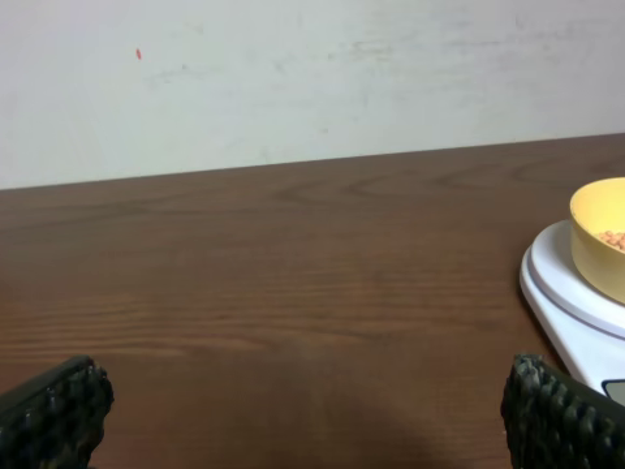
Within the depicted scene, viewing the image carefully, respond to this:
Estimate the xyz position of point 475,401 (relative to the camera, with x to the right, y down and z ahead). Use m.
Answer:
(0.102, 0.105, 0.264)

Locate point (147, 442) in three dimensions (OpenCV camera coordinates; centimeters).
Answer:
(-10.0, 12.6, 25.5)

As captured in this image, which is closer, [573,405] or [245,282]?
[573,405]

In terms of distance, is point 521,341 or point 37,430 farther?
point 521,341

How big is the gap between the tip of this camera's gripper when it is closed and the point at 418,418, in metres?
0.19

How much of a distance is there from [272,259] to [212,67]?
0.28 m

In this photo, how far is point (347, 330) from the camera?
0.32 meters

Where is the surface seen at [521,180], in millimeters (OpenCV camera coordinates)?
(252, -65, 509)

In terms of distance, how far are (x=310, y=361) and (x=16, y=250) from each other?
1.183ft

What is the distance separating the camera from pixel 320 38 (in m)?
0.52

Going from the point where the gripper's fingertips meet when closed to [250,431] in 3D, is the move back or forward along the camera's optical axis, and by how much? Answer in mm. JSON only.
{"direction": "forward", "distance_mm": 161}

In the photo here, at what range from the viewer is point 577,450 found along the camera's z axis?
73 mm

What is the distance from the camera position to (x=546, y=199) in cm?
46.6

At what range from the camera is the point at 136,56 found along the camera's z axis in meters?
0.52

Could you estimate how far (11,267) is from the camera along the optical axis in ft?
1.39

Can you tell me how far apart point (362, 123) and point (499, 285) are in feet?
1.02

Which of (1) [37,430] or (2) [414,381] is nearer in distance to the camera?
(1) [37,430]

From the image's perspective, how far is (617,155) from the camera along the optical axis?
0.55 m

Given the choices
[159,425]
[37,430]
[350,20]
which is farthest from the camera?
[350,20]

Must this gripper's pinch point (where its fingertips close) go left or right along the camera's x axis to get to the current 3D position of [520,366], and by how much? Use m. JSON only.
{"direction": "right", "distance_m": 0.047}

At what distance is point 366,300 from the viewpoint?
350 mm

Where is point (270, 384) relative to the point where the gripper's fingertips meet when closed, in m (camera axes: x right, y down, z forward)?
(-0.027, 0.067, 0.189)

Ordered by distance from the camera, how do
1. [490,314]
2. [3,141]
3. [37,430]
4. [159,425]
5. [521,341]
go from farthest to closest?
1. [3,141]
2. [490,314]
3. [521,341]
4. [159,425]
5. [37,430]

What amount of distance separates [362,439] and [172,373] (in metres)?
0.14

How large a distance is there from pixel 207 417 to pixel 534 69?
570mm

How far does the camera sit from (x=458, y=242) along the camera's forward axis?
41.0 centimetres

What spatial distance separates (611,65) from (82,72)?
69.0 centimetres
